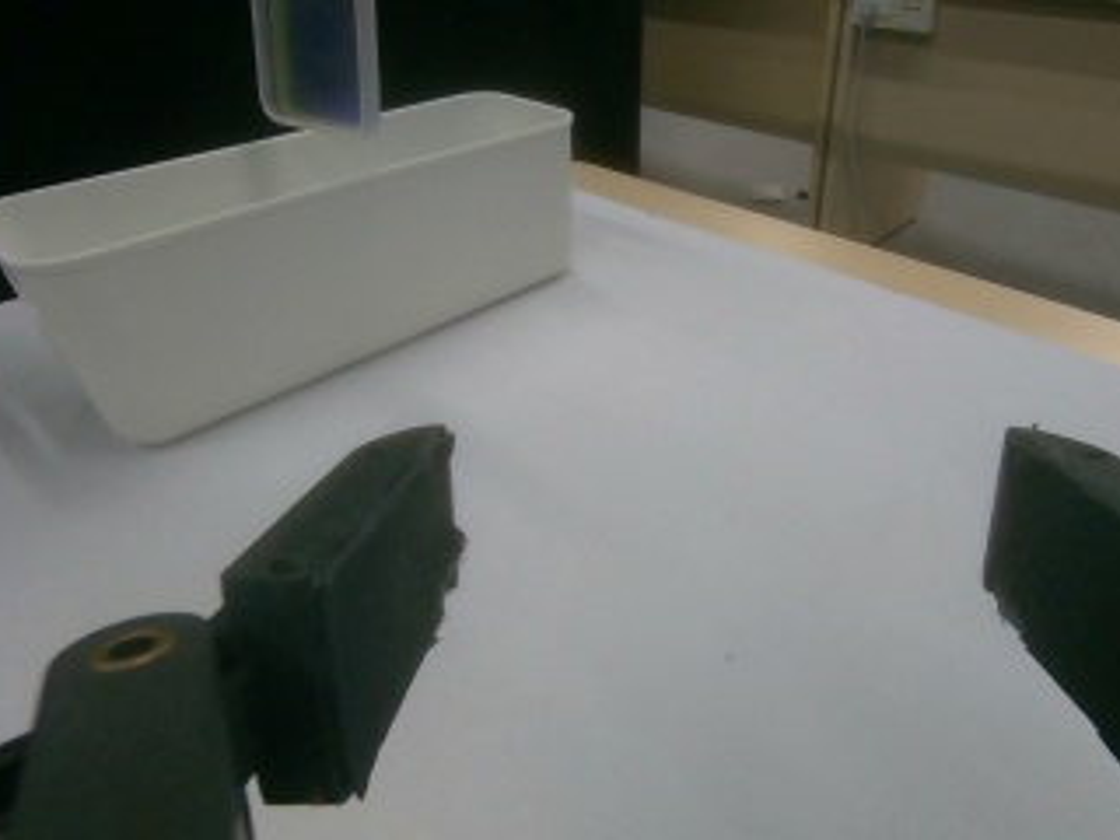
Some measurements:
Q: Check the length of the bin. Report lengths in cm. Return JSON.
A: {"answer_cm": 25.9}
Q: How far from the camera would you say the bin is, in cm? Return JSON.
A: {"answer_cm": 33.8}
